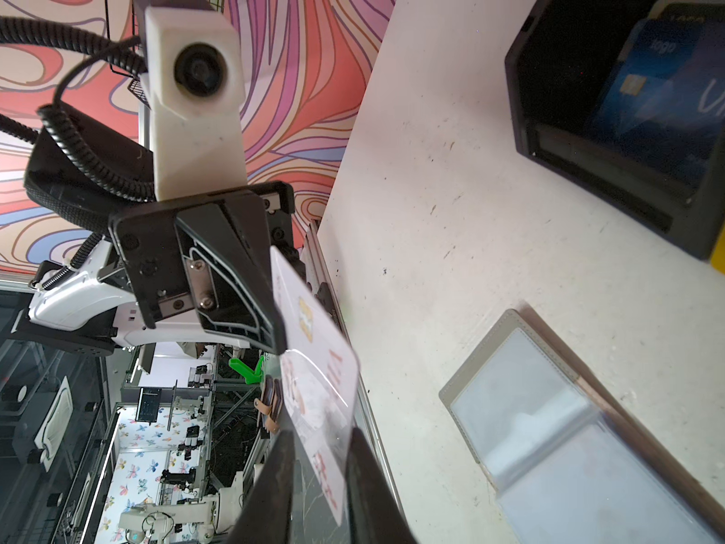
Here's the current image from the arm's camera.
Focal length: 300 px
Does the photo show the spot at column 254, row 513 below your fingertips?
yes
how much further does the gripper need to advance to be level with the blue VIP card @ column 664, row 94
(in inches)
4.5in
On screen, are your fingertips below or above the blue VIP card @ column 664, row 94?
below
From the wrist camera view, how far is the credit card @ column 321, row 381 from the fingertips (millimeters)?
20mm
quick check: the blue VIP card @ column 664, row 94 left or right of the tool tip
right
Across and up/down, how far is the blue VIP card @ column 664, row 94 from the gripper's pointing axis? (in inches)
right by 7.0in, up by 3.7in
